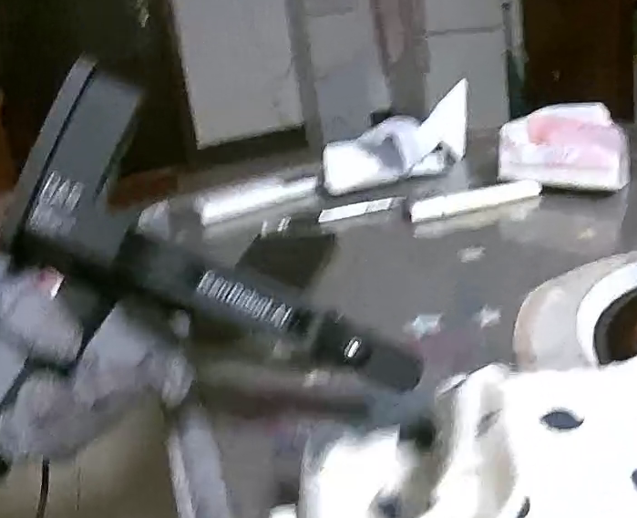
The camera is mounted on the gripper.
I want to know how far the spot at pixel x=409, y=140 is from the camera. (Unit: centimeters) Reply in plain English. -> The spot at pixel x=409, y=140 has a depth from the camera of 71.7 cm.
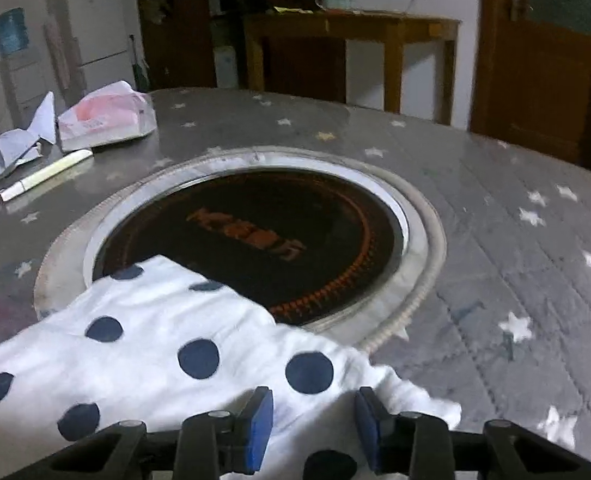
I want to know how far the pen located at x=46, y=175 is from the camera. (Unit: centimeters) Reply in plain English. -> The pen located at x=46, y=175 has a depth from the camera of 44.4 cm.
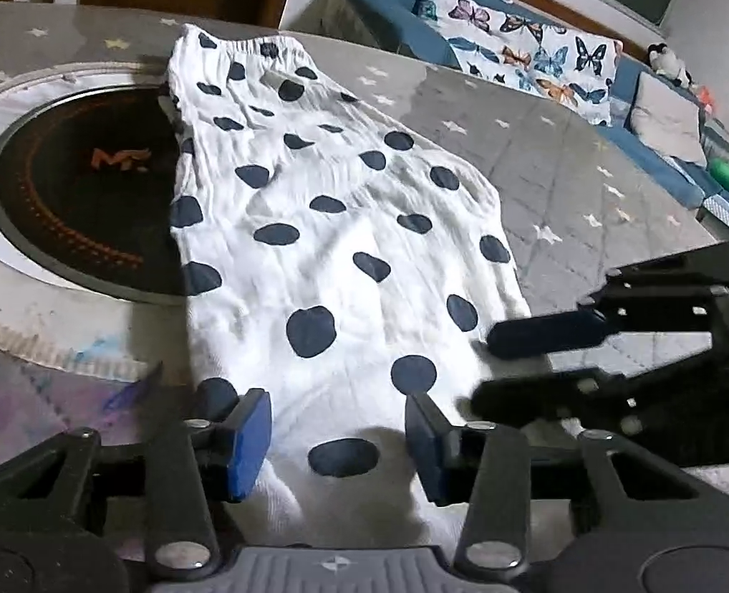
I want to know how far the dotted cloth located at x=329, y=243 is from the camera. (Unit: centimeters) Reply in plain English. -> The dotted cloth located at x=329, y=243 has a depth from the camera of 24.6 cm.
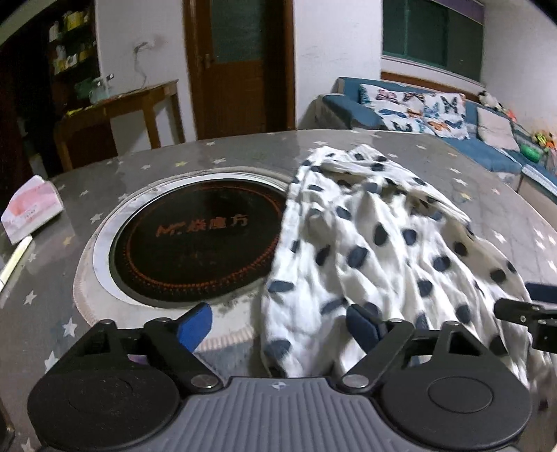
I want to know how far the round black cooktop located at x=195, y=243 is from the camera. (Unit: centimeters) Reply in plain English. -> The round black cooktop located at x=195, y=243 has a depth from the camera of 26.4 cm.
